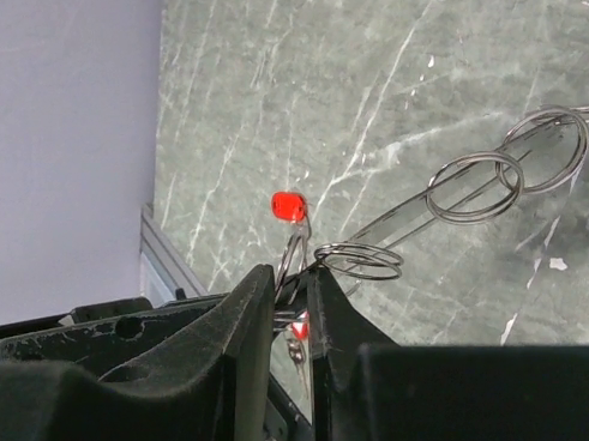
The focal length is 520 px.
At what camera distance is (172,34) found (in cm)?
57.6

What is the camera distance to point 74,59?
59.0 centimetres

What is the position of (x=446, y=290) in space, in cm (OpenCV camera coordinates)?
(9.1, 4.1, 30.7)

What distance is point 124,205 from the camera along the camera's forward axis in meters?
0.714

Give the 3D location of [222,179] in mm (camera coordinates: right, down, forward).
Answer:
(-72, -42, 528)

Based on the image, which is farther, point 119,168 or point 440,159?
point 119,168

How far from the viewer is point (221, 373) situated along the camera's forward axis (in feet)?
0.241

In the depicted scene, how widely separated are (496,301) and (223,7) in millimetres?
355

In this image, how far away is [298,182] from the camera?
41.9cm

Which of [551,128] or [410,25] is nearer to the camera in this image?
[551,128]

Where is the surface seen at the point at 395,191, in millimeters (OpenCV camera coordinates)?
(64, -19, 330)

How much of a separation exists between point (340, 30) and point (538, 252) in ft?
0.639

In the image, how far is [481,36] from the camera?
0.261 meters

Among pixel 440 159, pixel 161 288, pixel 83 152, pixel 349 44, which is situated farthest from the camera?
pixel 161 288

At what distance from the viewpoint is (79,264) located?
719 millimetres

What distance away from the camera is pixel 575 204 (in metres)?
0.235

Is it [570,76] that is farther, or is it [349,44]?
[349,44]

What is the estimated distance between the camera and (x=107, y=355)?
16.8 cm

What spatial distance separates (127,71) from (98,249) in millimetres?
250

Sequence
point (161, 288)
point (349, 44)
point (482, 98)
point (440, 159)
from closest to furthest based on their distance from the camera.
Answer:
point (482, 98) → point (440, 159) → point (349, 44) → point (161, 288)

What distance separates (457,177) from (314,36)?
158 mm

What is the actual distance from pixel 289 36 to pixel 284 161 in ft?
0.322

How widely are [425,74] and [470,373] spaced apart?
0.941 ft
